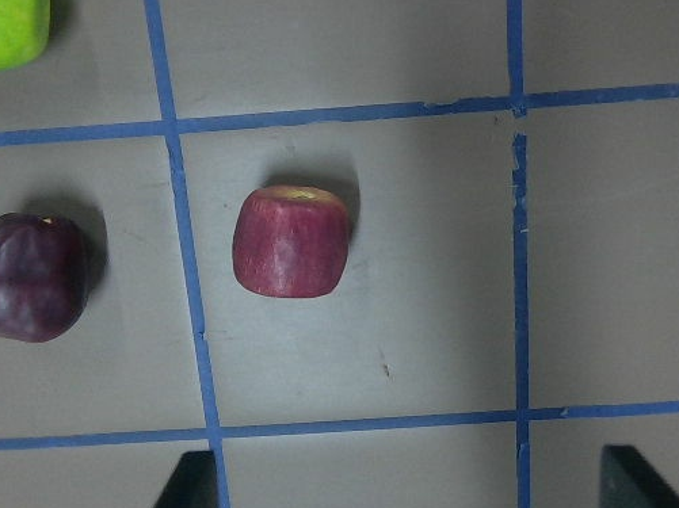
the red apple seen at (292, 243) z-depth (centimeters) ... 38.4
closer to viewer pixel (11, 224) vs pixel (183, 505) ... pixel (183, 505)
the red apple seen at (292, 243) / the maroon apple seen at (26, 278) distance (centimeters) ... 17.4
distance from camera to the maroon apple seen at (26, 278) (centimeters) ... 40.7
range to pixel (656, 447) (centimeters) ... 49.1
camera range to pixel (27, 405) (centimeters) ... 50.3
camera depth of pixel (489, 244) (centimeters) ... 45.1
